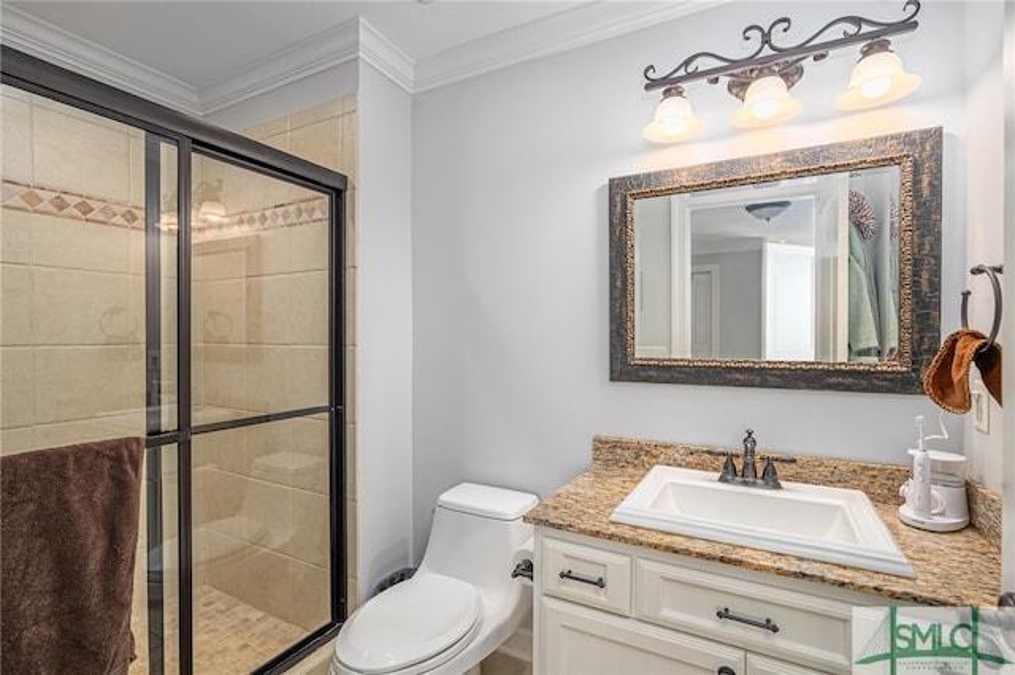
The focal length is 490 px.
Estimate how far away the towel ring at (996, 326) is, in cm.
97.6
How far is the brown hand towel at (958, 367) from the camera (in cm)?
102.5
